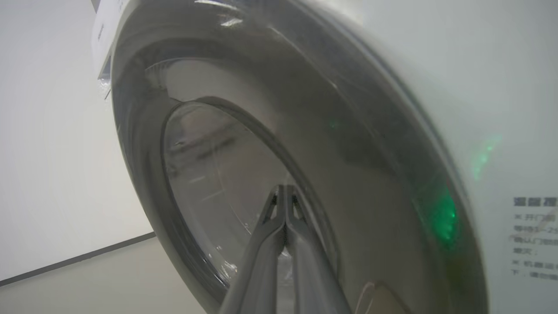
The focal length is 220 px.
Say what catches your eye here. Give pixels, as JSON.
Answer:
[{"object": "washing machine door", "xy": [370, 152]}]

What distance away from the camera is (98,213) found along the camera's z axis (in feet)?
3.825
